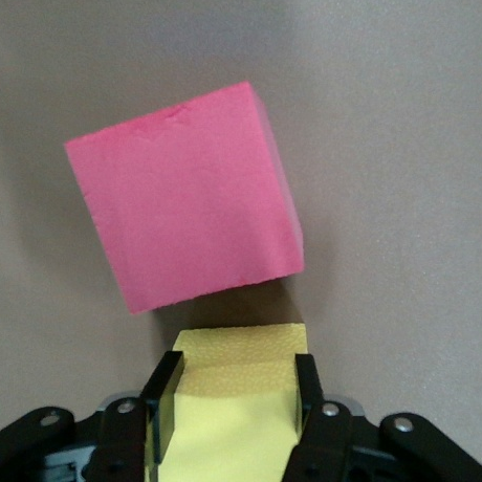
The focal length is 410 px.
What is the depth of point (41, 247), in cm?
19.4
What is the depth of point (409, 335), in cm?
18.8
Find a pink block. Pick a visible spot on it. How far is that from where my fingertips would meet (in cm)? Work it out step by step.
Where the fingertips would meet: pixel (238, 388), depth ≈ 16.4 cm
Pink block: pixel (184, 189), depth ≈ 12.4 cm
Ahead = object depth - fingertip depth = 12.4 - 16.4 = -4.0 cm
Right of the fingertips ≈ -1.4 cm
Down from the fingertips ≈ -7.6 cm
Distance = √(ahead² + right² + down²) = √((-4.0)² + (-1.4)² + (-7.6)²) = 8.7 cm
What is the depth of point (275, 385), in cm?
13.9
